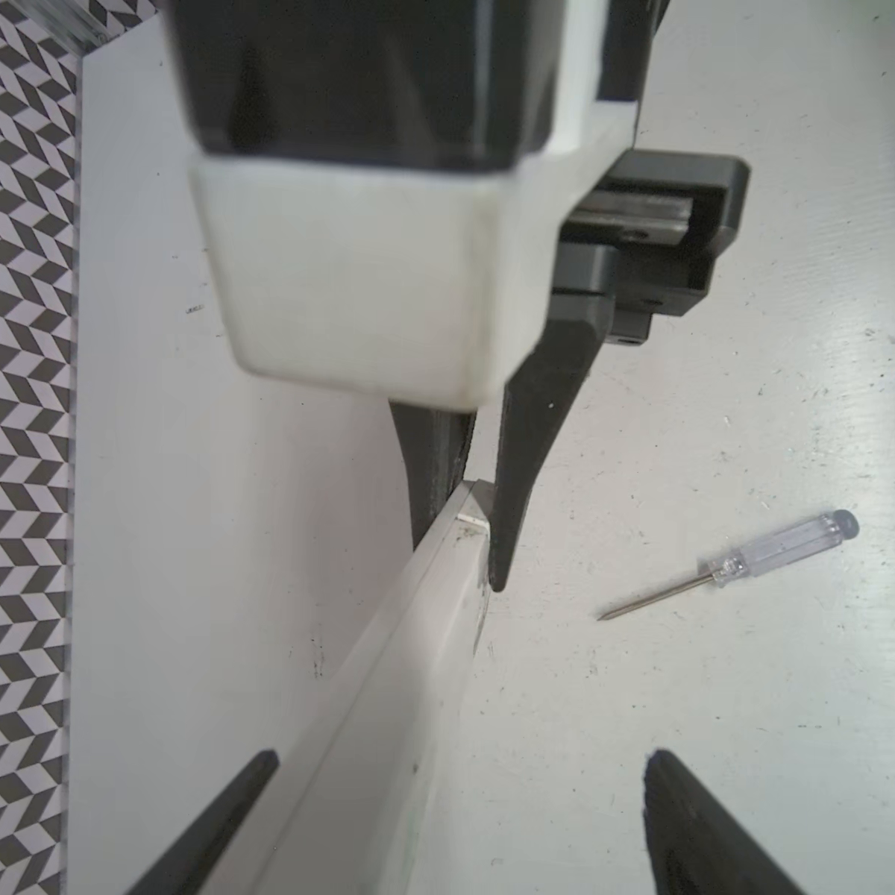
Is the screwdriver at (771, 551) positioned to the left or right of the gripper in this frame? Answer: right
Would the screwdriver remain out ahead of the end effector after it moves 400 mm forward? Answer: No
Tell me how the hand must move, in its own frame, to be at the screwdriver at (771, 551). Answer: 178 mm to the right / 66 mm down / 172 mm forward
